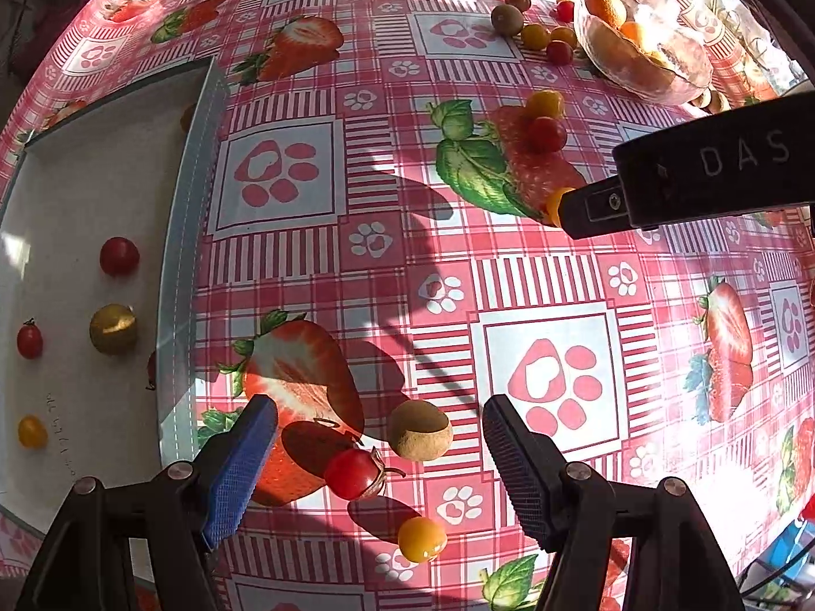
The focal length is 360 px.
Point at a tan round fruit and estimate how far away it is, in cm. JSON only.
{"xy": [419, 431], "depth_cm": 12.4}
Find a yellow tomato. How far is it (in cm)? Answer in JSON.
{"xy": [421, 538], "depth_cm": 11.9}
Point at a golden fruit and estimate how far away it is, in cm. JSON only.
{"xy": [112, 329], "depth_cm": 13.7}
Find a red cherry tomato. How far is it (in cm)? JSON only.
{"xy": [354, 474], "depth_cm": 12.5}
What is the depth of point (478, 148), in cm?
17.6
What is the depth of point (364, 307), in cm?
15.9
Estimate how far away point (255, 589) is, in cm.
12.8
